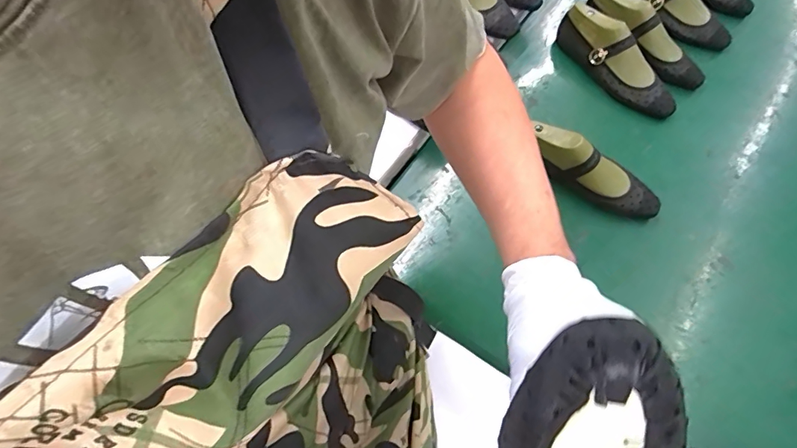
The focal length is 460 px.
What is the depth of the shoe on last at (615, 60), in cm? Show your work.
Edges: (566, 12), (673, 113)
Real span ≈ 29.1 cm
Span in the image = √((673 − 566)² + (113 − 12)²) = 147 px
Depth = focal length × real span ÷ span in the image = 460 × 29.1 ÷ 147 = 91.1 cm
